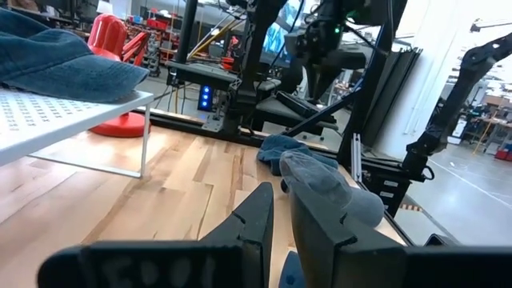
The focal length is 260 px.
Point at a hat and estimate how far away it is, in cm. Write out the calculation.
Position in the image: (308, 175)
Edge pixels: (280, 164), (383, 210)
Size in pixels = √((383 − 280)² + (210 − 164)²) = 113 px
Physical size ≈ 20.8 cm
Depth = focal length × physical size ÷ size in pixels = 260 × 20.8 ÷ 113 = 47.9 cm
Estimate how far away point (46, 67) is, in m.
0.318
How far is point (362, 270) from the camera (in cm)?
4.8
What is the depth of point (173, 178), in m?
0.457
